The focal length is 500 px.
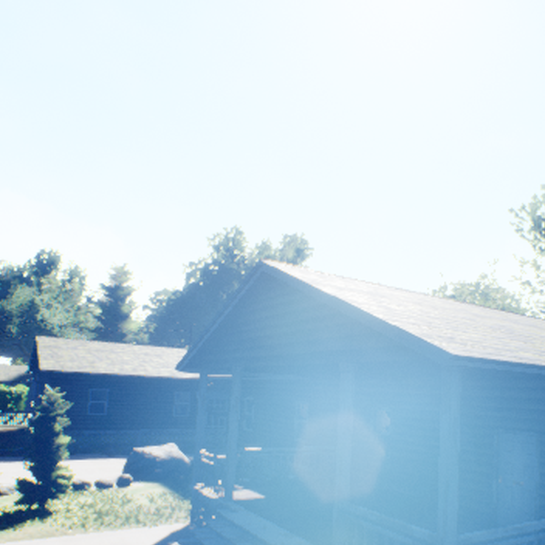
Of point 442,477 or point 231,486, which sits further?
point 231,486

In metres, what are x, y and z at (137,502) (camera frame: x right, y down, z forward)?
(-4.45, 7.83, 16.60)

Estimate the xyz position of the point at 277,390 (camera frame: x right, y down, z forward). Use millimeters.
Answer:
(331, 5283, 21250)

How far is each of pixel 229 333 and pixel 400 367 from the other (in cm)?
579

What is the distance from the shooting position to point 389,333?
22.5 feet

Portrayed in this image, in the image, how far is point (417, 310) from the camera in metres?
9.07

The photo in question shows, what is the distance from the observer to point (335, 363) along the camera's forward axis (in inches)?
349

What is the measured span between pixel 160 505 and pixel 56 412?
4345 mm

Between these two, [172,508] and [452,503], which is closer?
[452,503]

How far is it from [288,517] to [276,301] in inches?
199

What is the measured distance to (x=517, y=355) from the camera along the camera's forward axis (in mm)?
6648

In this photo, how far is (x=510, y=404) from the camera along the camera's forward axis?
35.1 feet

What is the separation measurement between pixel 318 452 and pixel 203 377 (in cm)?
485

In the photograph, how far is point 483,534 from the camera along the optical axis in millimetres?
6144

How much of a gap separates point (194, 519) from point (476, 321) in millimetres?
9999

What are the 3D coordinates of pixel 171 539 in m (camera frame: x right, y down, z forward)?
(-2.57, 6.96, 12.49)

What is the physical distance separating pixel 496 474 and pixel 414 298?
15.4 ft

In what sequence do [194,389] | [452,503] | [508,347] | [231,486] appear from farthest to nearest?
[194,389] > [231,486] > [508,347] > [452,503]

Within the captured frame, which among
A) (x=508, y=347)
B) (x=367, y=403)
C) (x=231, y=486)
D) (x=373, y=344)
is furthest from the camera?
(x=367, y=403)

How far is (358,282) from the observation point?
11.7 m

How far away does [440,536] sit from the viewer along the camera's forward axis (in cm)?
589

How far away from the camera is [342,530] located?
7900 mm

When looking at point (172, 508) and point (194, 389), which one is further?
point (194, 389)
